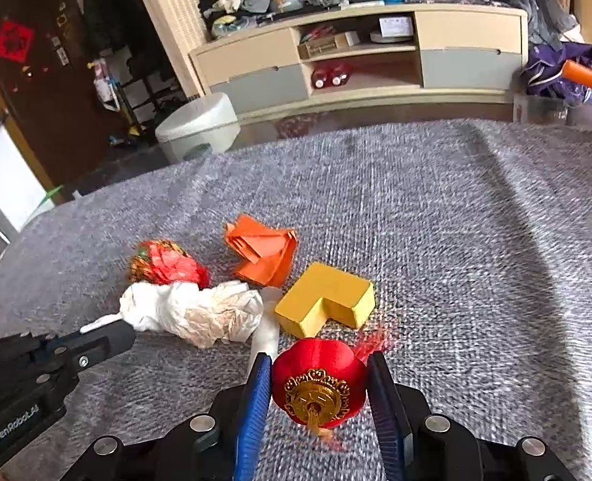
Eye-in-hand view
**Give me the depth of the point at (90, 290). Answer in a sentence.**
The depth of the point at (90, 290) is 27.4 centimeters.

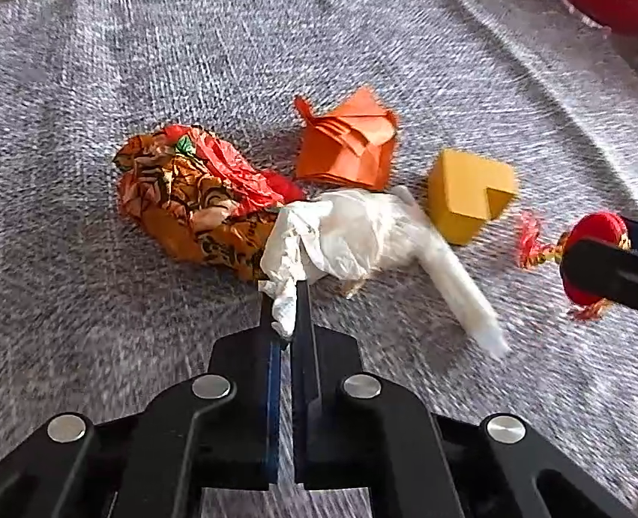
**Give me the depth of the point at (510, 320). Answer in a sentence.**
The depth of the point at (510, 320) is 18.7 centimeters.

